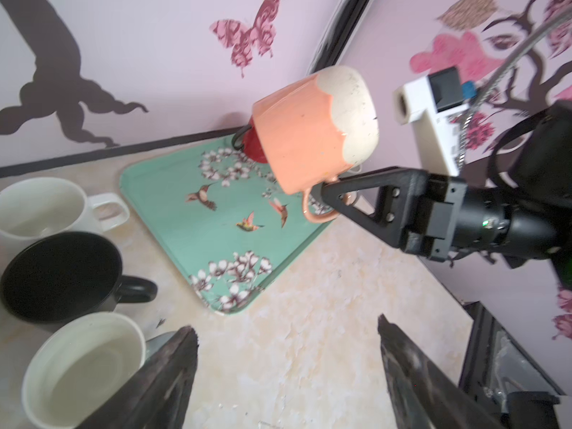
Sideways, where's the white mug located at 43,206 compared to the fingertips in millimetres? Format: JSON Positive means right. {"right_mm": -291}
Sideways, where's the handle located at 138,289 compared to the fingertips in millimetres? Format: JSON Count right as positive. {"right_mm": -161}
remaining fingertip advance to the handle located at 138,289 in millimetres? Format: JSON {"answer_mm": 137}
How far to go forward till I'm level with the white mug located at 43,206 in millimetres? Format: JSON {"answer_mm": 199}
